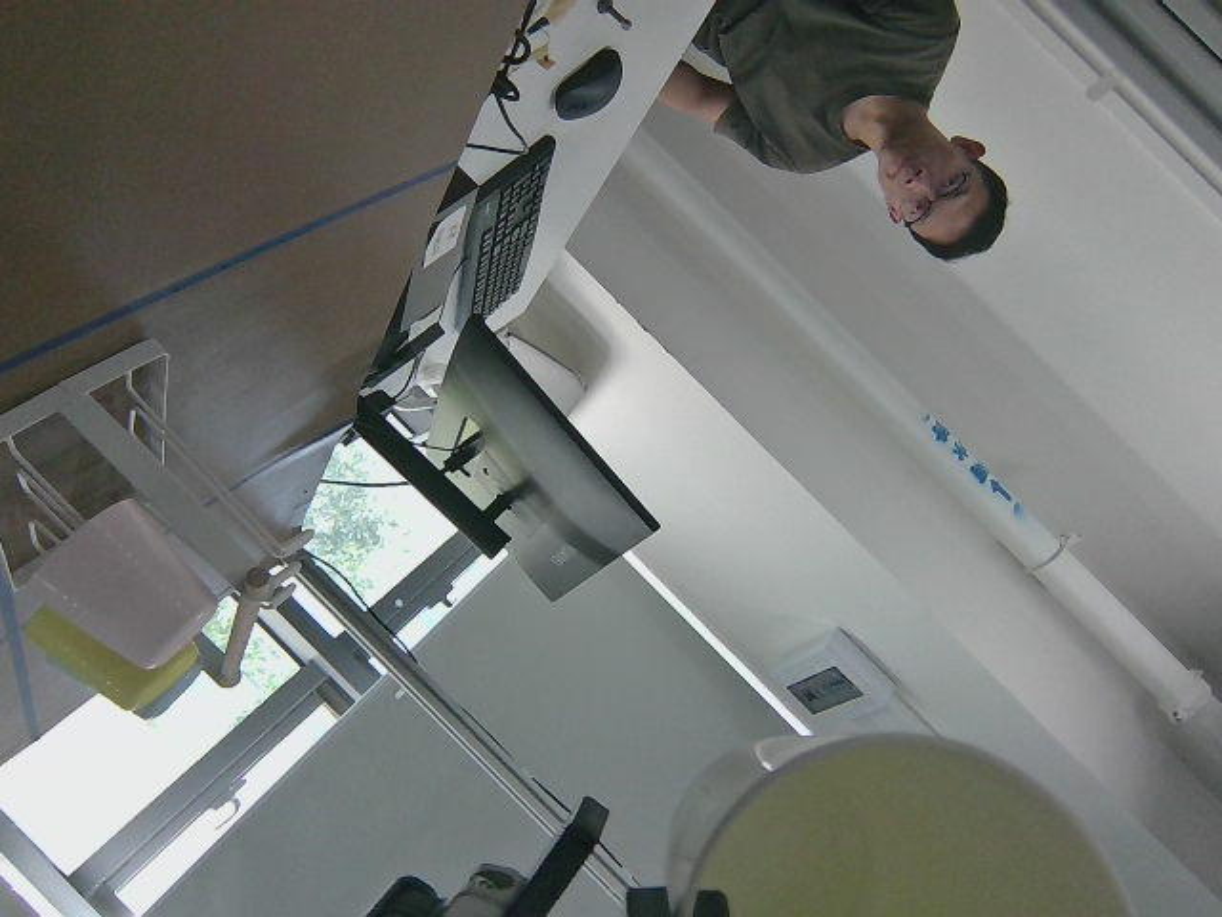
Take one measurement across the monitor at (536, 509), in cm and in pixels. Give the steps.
Actual size ≈ 31.3 cm
Opposite edges: (437, 395), (592, 574)
Apparent size = √((592 − 437)² + (574 − 395)²) = 237 px
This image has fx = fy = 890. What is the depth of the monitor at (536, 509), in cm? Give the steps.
Depth = focal length × actual size / apparent size = 890 × 31.3 / 237 = 117.5 cm
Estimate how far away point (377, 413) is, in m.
1.177
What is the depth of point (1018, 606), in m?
2.446
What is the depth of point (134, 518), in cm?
52.2
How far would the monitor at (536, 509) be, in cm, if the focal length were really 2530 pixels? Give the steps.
Depth = focal length × actual size / apparent size = 2530 × 31.3 / 237 = 334.1 cm
